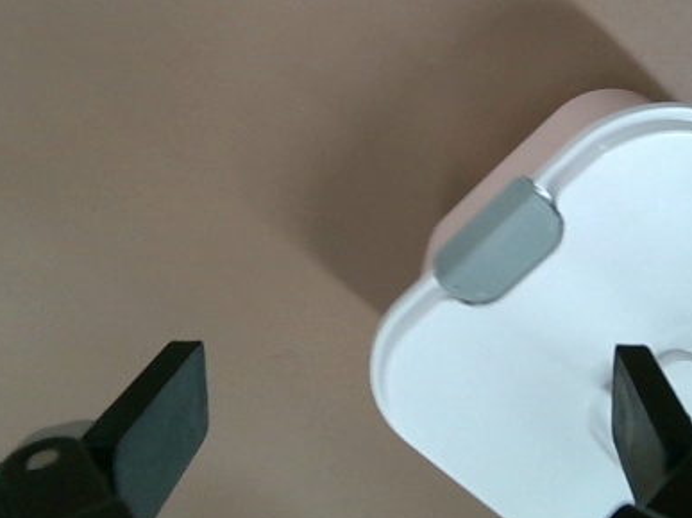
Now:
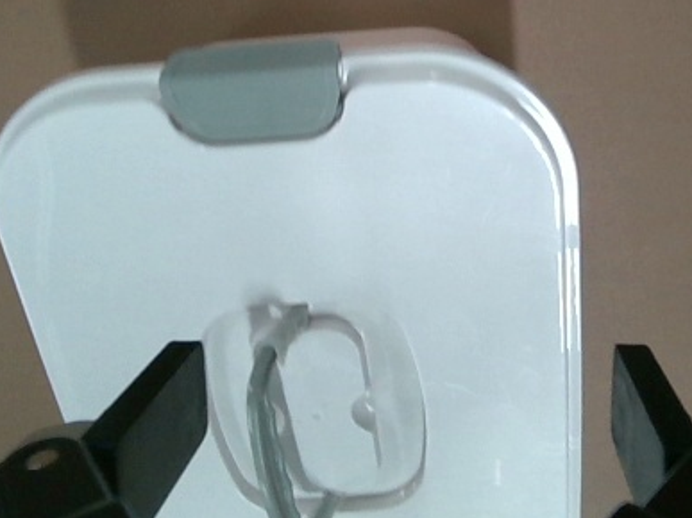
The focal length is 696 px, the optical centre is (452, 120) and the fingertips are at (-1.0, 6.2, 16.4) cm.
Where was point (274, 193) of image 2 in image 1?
[561, 301]
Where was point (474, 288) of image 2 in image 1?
out of view
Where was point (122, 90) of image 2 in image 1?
[421, 305]
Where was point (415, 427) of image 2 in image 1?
out of view
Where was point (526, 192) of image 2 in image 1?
out of view
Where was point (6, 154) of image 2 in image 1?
[385, 394]
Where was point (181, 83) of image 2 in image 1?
[453, 275]
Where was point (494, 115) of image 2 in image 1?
[662, 141]
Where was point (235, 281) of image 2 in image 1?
[580, 376]
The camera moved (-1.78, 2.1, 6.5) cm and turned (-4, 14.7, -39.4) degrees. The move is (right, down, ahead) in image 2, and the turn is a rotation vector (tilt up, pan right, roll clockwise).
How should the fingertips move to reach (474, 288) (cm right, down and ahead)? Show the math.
Same point in image 1: out of view, so can't triangulate
Estimated depth ≈ 28.2 cm
Right of the camera = (x − centre x) × depth ÷ focal length = (474 − 452) × 28.2 ÷ 696 = 0.9 cm
Down from the camera = (y − centre y) × depth ÷ focal length = (288 − 120) × 28.2 ÷ 696 = 6.8 cm
From the fingertips = (right, down, depth) − fingertips = (0.9, 6.8, 28.2) − (-1.0, 6.2, 16.4) = (1.9, 0.6, 11.8) cm
Would closing now pinch that exact spot? no
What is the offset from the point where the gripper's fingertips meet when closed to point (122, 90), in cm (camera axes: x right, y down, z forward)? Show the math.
Same point in image 1: (421, 305)
Lens distortion: small
With the camera's turn undone = (421, 305) rotated by (4, -14.7, 39.4) degrees = (149, 142)
Parallax in y = 142 − 90 = 52 px
Pixels from centre = 142 − 120 = 22 px
Depth = (focal length × move down − pixels from centre × move ahead) ÷ parallax = (696 × 2.1 − 22 × 6.5) ÷ 52 = (1461.6 − 143) ÷ 52 = 1318.6 ÷ 52 = 25.4 cm
Right of the camera ≈ -12.2 cm
Down from the camera ≈ -1.1 cm
From the fingertips = (right, down, depth) − fingertips = (-12.2, -1.1, 25.4) − (-1.0, 6.2, 16.4) = (-11.2, -7.3, 9.0) cm
Would closing now pinch that exact spot? no
